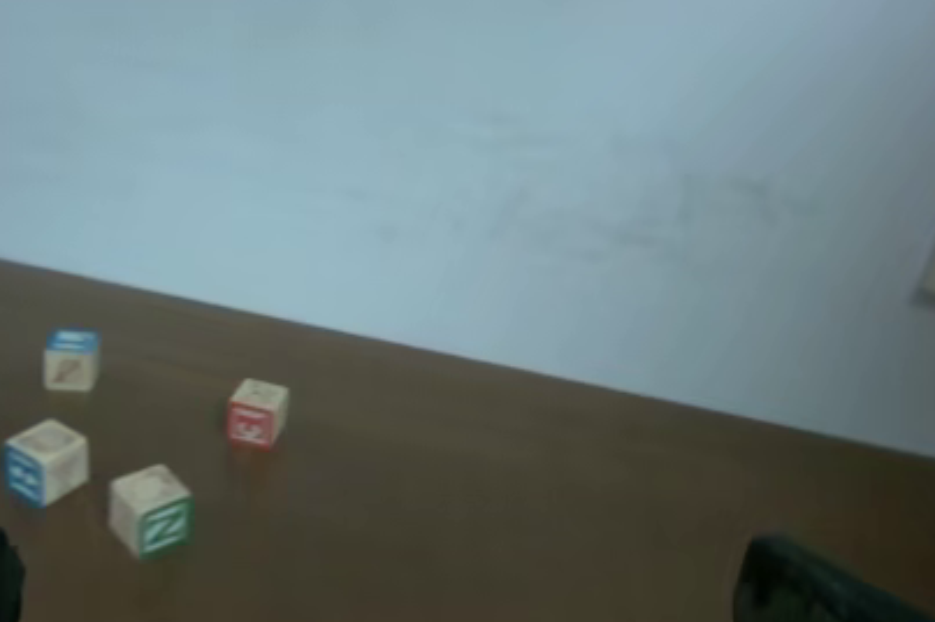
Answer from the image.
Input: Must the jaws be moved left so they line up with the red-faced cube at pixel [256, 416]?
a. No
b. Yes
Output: b. Yes
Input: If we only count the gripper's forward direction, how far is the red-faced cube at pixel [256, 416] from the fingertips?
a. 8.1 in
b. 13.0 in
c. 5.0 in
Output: b. 13.0 in
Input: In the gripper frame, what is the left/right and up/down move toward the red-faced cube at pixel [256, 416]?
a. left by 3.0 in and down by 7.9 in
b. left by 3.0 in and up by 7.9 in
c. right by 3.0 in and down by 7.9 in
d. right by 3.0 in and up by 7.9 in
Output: a. left by 3.0 in and down by 7.9 in
